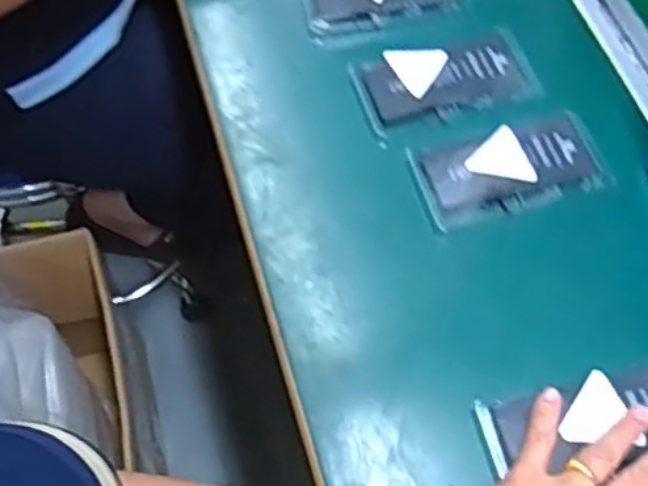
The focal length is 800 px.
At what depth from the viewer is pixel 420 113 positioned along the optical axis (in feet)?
1.901

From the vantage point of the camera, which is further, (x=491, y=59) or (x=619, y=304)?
(x=491, y=59)

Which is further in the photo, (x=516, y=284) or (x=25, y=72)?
(x=25, y=72)

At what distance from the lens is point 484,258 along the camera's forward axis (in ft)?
1.722

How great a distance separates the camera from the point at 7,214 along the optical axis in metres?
1.268

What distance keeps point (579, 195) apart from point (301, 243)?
0.621ft

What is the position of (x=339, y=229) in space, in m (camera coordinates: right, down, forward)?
(0.010, -0.009, 0.538)

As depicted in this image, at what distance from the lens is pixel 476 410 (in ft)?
1.550

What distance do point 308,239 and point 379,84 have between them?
137 millimetres

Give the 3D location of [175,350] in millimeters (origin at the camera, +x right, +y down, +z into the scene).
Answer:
(-241, 175, 1294)

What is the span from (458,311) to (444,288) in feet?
0.063

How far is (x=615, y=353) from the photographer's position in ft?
1.577

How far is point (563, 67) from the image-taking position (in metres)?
0.596

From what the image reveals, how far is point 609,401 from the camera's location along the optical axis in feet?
1.514

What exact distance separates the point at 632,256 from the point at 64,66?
55.9 cm

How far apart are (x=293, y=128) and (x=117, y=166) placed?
1.262ft

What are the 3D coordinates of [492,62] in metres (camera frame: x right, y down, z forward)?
(0.125, -0.133, 0.595)

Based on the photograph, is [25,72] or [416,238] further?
[25,72]

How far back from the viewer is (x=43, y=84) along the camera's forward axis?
2.560ft

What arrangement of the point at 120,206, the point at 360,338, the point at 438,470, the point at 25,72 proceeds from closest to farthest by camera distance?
the point at 438,470
the point at 360,338
the point at 25,72
the point at 120,206

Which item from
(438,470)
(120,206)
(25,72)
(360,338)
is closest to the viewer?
(438,470)

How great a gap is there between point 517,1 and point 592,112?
11.9 centimetres

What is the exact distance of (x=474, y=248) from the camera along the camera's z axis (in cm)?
52.9
